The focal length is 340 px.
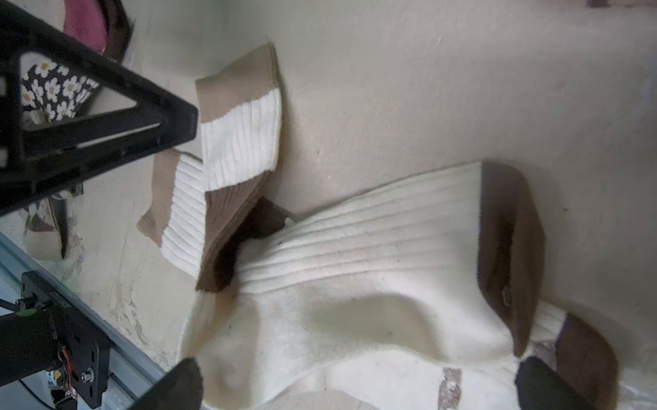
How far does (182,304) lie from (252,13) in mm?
204

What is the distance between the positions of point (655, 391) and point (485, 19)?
0.143 meters

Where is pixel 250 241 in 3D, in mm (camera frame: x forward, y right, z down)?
(211, -45, 20)

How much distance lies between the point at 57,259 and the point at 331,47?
0.395m

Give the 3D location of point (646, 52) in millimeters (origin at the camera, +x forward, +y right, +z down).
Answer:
(105, 108, -48)

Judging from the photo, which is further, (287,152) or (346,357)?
(287,152)

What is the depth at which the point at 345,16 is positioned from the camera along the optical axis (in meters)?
0.171

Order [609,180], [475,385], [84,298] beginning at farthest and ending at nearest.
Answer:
[84,298]
[475,385]
[609,180]

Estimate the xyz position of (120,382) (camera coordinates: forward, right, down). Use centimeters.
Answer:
(35.3, -19.5, 15.6)

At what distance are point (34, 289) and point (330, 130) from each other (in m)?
0.451

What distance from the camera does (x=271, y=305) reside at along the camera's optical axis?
191 millimetres

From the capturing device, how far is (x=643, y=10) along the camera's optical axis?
0.104m

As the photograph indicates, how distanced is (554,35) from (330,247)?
0.434ft

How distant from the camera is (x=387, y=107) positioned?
16.2 cm

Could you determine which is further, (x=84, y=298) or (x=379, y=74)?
(x=84, y=298)

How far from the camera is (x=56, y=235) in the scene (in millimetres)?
386

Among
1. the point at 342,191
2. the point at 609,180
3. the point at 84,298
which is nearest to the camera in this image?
the point at 609,180

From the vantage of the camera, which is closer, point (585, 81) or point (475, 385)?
point (585, 81)

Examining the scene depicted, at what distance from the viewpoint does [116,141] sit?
0.150 m

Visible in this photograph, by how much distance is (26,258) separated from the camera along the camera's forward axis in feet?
1.571

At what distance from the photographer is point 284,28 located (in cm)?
19.4

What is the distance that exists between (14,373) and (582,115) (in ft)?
1.663

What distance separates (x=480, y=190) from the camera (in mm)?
140
